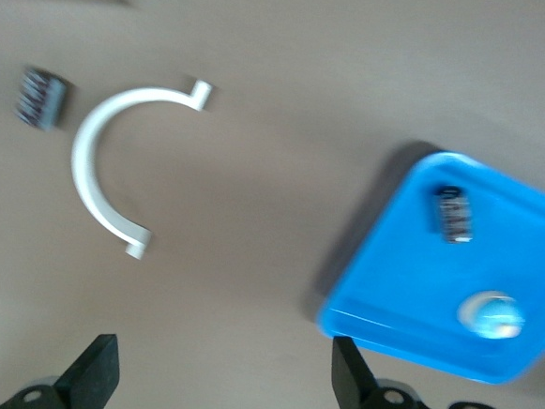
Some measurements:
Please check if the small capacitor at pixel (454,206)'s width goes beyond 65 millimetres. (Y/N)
N.
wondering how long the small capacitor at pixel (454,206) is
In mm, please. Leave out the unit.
66
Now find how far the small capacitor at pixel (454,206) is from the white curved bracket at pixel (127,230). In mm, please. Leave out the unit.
354
